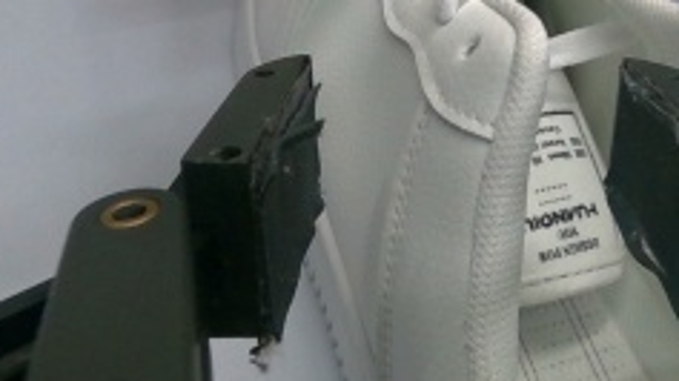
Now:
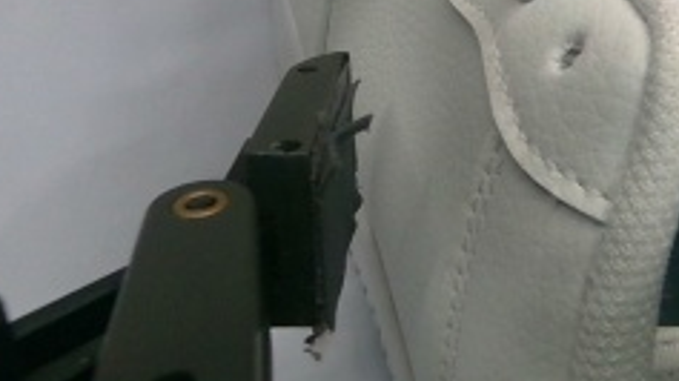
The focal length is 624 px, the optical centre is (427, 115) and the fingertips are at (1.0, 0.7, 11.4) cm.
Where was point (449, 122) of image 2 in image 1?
[392, 114]
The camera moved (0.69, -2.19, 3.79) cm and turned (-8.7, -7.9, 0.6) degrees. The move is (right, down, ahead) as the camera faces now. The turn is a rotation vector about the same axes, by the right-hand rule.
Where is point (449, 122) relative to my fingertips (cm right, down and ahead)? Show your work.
Same point in image 1: (392, 114)
Lens distortion: small
With the camera's turn undone = (392, 114) rotated by (8.7, 7.9, -0.6) degrees = (478, 18)
Shift in y = 18 - 122 = -104 px
Pixels from centre = 18 - 115 = -97 px
Depth = (focal length * move down - pixels from centre * move ahead) / shift = (624 * (-2.19) - (-97) * 3.79) / (-104) = (-1366.56 - (-367.63)) / (-104) = -998.93 / (-104) = 9.6 cm
Right of the camera = (x - centre x) * depth / focal length = (449 - 427) * 9.6 / 624 = 0.3 cm
Down from the camera = (y - centre y) * depth / focal length = (122 - 115) * 9.6 / 624 = 0.1 cm
From the fingertips = (right, down, depth) - fingertips = (0.3, 0.1, 9.6) - (1.0, 0.7, 11.4) = (-0.7, -0.6, -1.8) cm
Would closing now pinch that exact spot? maybe
